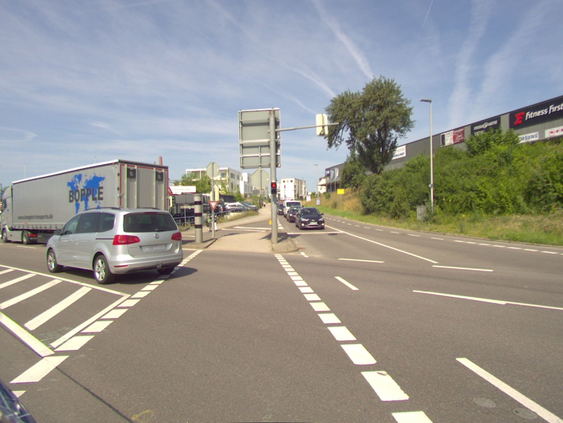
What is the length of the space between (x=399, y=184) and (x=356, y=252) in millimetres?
18229

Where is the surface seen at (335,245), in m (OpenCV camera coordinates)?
(2.52, 1.52, 16.43)

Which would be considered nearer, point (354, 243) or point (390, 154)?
point (354, 243)

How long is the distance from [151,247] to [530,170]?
2650 centimetres

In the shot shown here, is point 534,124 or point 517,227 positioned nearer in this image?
point 517,227

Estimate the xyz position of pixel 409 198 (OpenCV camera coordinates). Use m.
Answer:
(10.27, -1.04, 28.55)

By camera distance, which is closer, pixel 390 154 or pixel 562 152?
pixel 562 152

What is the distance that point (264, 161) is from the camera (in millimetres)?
16678

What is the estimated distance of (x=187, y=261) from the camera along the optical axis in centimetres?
770

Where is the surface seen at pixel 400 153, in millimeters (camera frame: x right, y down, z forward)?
(22743, -10752, 67667)

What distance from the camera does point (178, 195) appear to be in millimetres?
16305

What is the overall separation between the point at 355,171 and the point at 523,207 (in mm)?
41524

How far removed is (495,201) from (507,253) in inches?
443

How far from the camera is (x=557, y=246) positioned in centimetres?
1412

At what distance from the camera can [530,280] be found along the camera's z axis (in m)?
8.02

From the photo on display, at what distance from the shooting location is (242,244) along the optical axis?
18456 millimetres

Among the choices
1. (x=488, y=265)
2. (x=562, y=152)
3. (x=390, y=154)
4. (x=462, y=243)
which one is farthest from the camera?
(x=390, y=154)

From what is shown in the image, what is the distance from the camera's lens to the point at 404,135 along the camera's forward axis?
42.2m

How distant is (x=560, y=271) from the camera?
902cm

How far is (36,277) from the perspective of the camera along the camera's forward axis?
9.00m

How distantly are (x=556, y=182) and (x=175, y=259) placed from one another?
2189cm

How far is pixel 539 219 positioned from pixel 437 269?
498 inches

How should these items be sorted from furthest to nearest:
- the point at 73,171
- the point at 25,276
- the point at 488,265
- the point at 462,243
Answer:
the point at 73,171 → the point at 462,243 → the point at 488,265 → the point at 25,276
